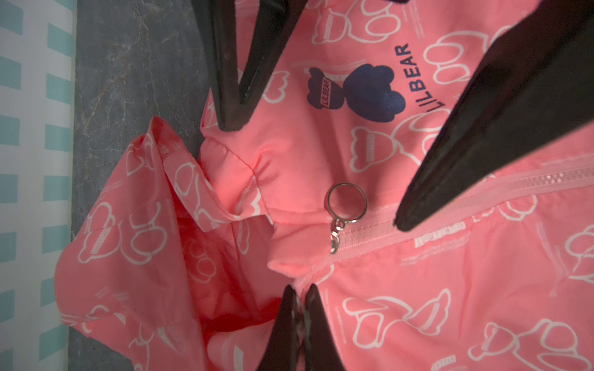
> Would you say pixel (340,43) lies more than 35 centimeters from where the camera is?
No
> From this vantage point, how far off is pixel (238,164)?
13.3 centimeters
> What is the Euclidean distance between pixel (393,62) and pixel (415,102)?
3.6 centimeters
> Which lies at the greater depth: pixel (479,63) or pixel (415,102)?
Pixel (415,102)
